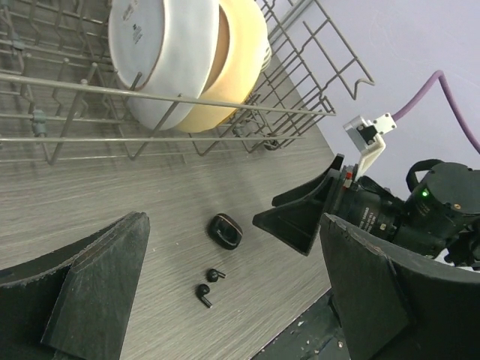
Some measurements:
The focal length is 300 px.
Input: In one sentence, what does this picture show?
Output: A metal wire rack holding white and yellow dishes stands on a grey wood-grain surface, with black earbuds and a small black case nearby and a black robotic device at the right.
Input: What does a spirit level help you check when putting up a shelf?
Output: Whether it is horizontal
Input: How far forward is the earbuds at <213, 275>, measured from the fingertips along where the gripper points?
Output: about 7.1 cm
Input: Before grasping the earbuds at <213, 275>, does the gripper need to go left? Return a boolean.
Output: true
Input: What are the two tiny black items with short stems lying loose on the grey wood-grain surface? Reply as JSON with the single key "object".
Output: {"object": "earbuds"}
